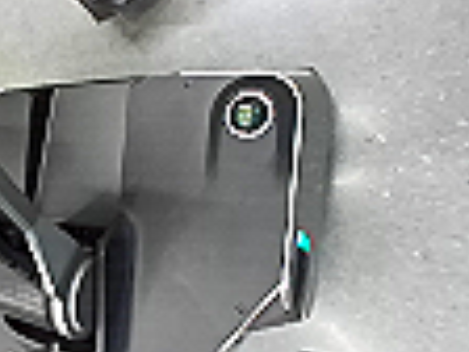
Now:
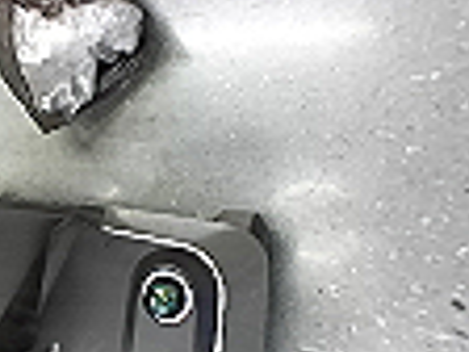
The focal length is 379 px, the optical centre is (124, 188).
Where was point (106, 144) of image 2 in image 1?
[155, 34]
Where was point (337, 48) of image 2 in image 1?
out of view
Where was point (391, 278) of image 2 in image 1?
[438, 118]
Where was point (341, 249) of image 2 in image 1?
[390, 99]
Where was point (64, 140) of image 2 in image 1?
[112, 36]
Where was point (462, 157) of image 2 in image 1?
out of view
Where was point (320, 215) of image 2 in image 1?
[370, 70]
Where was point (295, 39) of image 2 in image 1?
out of view
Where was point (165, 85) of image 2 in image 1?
out of view
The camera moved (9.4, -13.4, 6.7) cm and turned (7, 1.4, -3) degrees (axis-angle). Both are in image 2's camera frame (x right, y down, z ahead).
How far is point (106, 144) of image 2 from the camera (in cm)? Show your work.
Same point in image 1: (155, 34)
Lens distortion: small
Without the rotation = (155, 34) rotated by (-7, -1.4, 3) degrees = (151, 87)
Disparity in y = 87 − 144 = -57 px
Pixels from centre = 87 − 188 = -101 px
Depth = (focal length × move down − pixels from centre × move ahead) ÷ disparity = (379 × (-13.4) − (-101) × 6.7) ÷ (-57) = (-5078.6 − (-676.7)) ÷ (-57) = -4401.9 ÷ (-57) = 77.2 cm
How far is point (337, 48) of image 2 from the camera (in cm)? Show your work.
Same point in image 1: out of view, so can't triangulate
Depth ≈ 56.4 cm
